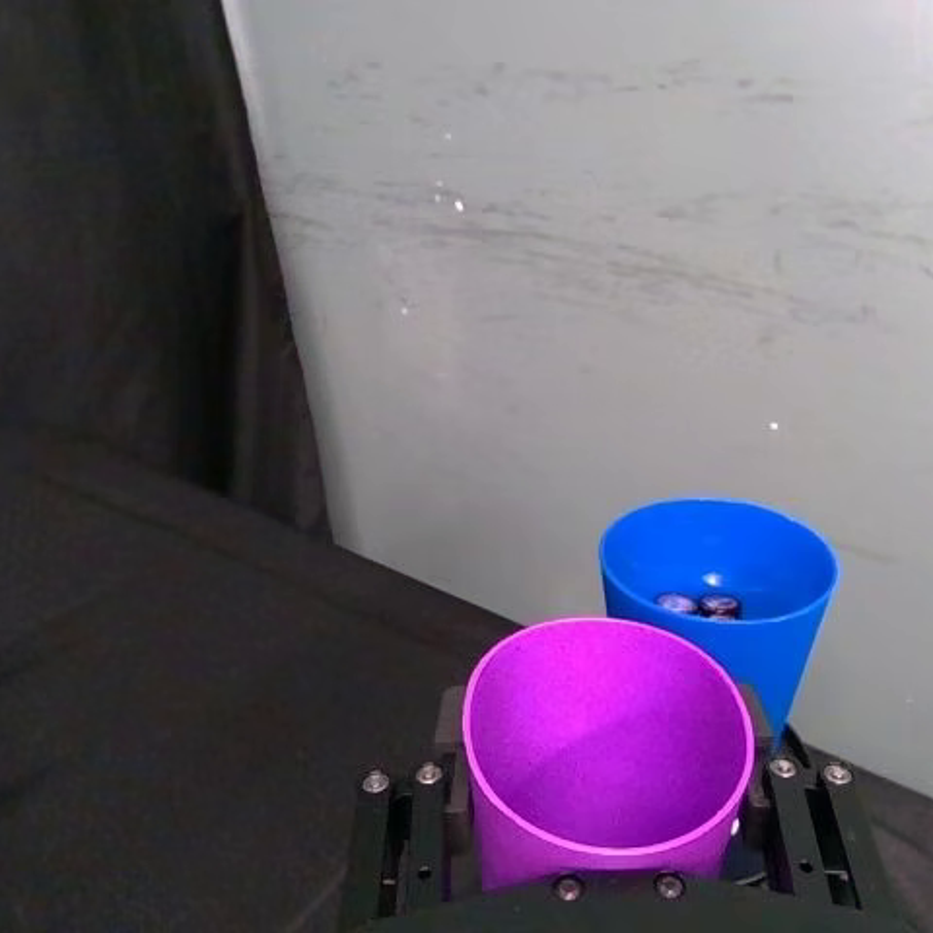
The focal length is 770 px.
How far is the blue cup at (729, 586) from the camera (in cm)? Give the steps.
True span ≈ 6.3 cm
Opposite edges: (629, 513), (811, 646)
Span in the image = √((811 - 629)² + (646 - 513)²) = 225 px
Distance from the camera = focal length · true span / span in the image = 770 · 6.3 / 225 = 21.6 cm
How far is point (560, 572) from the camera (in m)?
0.821
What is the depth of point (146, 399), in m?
0.789
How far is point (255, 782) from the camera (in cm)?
35.4
